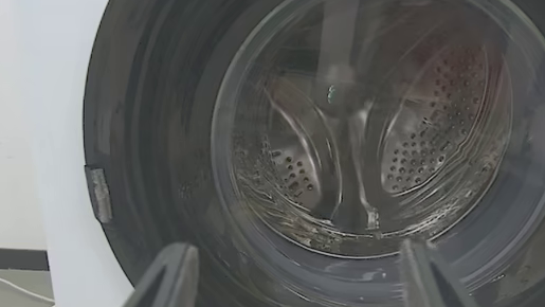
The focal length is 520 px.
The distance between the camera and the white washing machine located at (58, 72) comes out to 446 millimeters.
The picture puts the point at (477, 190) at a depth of 504 millimeters.
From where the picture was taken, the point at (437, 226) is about 519 millimeters away.
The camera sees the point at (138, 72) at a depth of 416 millimeters.
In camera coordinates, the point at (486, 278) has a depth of 468 millimeters.
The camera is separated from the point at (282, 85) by 468 millimeters.
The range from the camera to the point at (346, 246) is 526 millimeters.
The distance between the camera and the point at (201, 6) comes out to 407 millimeters.
